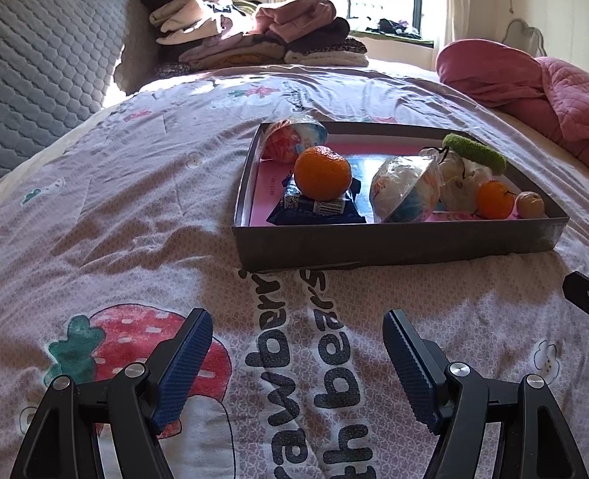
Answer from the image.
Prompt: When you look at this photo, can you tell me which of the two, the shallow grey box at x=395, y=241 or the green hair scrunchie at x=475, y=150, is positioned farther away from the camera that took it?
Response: the green hair scrunchie

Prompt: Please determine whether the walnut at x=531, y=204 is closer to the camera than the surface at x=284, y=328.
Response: nope

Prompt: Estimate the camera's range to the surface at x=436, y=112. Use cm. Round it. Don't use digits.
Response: fifty-one centimetres

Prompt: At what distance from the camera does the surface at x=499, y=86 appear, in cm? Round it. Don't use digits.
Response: sixty-one centimetres

